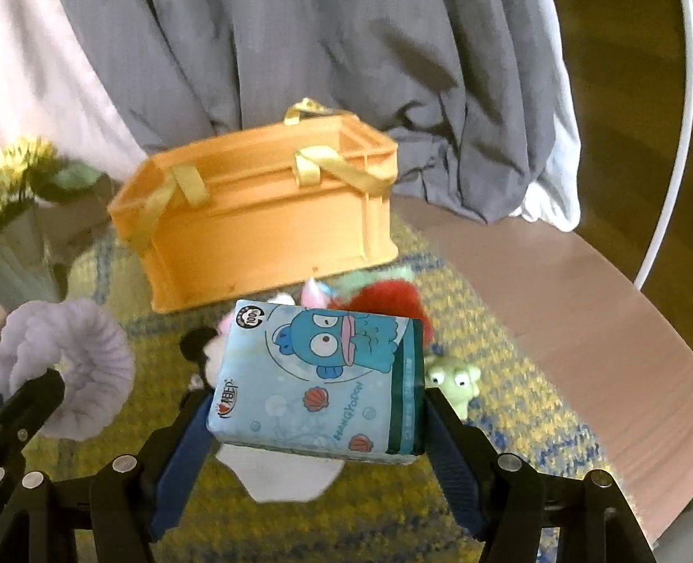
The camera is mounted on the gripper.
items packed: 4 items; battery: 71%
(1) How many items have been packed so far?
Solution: 4 items
(2) What depth would a depth sensor at the camera report for the white cloth seen at (288, 470)?
Solution: 7.9 inches
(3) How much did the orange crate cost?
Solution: I can't tell the crate's price from a photo.
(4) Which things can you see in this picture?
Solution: I can see an orange crate with yellow ribbons, a light blue pack, a fluffy lavender ring, a small green toy, something red and fuzzy, yellow flowers, a grey curtain and a patterned cloth, along with the black gripper.
(5) i need the depth for the scrunchie seen at (69, 358)
Solution: 4.7 inches
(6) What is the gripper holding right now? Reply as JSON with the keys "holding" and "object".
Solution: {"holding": true, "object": "light blue pack with a cartoon fish character"}
(7) Between the green frog seen at (457, 380) and the round wooden table seen at (592, 307), what's closest to the camera?
Solution: the green frog
(8) How far off is the light blue tissue pack seen at (322, 380) from whoever took this picture?
Solution: 4.1 inches
